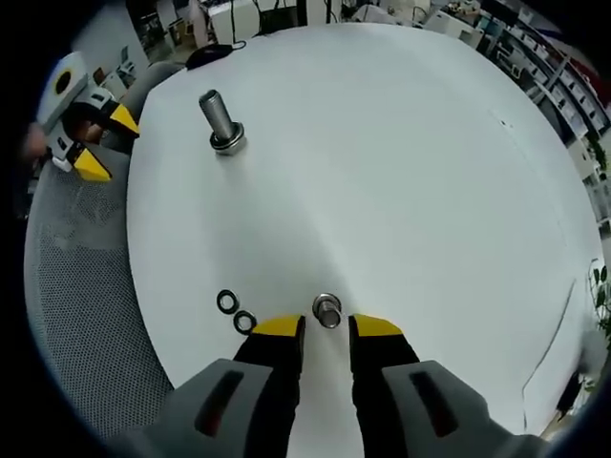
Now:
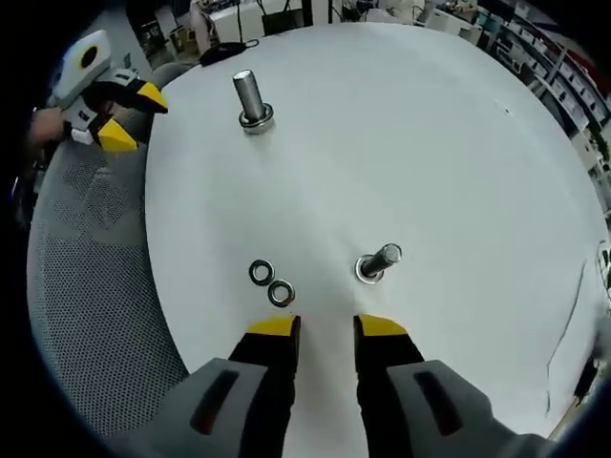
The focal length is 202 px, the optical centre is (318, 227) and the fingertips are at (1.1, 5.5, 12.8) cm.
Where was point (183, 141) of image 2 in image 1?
[162, 155]
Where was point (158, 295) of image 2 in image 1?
[140, 308]
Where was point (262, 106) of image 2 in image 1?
[232, 126]
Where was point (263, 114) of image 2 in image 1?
[234, 135]
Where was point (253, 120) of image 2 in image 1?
[224, 141]
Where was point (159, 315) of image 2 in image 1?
[142, 326]
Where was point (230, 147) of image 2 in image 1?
[203, 167]
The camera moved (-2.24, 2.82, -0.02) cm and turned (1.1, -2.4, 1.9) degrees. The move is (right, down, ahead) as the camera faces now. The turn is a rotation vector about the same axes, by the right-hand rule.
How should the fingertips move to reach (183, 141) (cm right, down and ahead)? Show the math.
Match in image 1: (162, 155)
Lens distortion: too large to triangulate
Depth by eye ≈ 19.8 cm
Right of the camera ≈ -17.2 cm
Down from the camera ≈ -10.9 cm
Offset = (right, down, depth) - fingertips = (-17.2, -10.9, 19.8) - (1.1, 5.5, 12.8) = (-18.3, -16.4, 7.0) cm
Between the fingers? no
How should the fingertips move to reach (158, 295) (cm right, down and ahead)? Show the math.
Match in image 1: (140, 308)
Lens distortion: too large to triangulate
Depth by eye ≈ 13.6 cm
Right of the camera ≈ -14.9 cm
Down from the camera ≈ 6.3 cm
Offset = (right, down, depth) - fingertips = (-14.9, 6.3, 13.6) - (1.1, 5.5, 12.8) = (-16.0, 0.8, 0.8) cm
Between the fingers? no
